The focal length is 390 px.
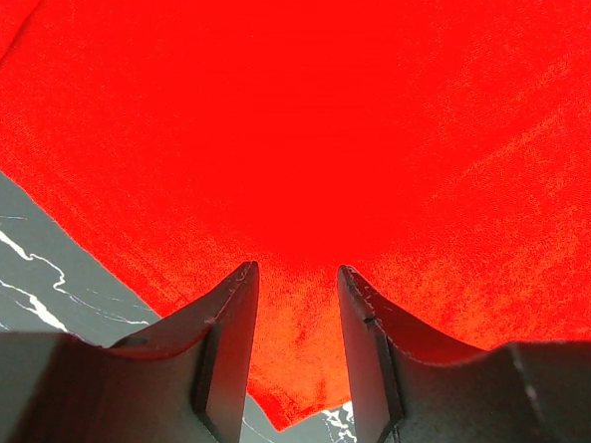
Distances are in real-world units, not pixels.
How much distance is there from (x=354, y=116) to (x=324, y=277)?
75 millimetres

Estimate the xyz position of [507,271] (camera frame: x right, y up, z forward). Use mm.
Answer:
(86, -20, 154)

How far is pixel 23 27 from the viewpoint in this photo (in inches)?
5.33

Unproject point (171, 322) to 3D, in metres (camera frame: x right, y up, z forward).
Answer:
(-0.028, -0.023, 0.088)

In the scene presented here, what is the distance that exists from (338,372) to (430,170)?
129mm

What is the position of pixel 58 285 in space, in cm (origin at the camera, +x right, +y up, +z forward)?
(-13.3, -3.6, 21.7)

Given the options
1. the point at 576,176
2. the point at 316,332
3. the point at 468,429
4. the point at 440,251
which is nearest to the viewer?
the point at 468,429

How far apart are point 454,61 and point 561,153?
0.048 m

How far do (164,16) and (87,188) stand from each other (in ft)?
0.281

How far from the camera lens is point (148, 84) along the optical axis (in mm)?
139

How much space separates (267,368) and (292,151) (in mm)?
138

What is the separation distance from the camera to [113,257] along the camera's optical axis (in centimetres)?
19.2

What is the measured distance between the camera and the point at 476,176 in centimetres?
13.4

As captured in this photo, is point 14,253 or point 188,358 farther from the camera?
point 14,253

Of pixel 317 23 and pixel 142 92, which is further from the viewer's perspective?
pixel 142 92

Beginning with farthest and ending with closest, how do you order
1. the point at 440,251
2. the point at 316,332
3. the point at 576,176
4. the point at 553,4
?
the point at 316,332, the point at 440,251, the point at 576,176, the point at 553,4

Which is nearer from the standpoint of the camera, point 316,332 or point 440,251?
point 440,251

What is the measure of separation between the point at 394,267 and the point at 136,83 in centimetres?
12.3

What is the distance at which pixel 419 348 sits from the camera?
0.235ft

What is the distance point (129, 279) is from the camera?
0.199m

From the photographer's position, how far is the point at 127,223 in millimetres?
179

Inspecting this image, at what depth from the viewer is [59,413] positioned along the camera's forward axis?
0.034m

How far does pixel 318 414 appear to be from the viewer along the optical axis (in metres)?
0.245
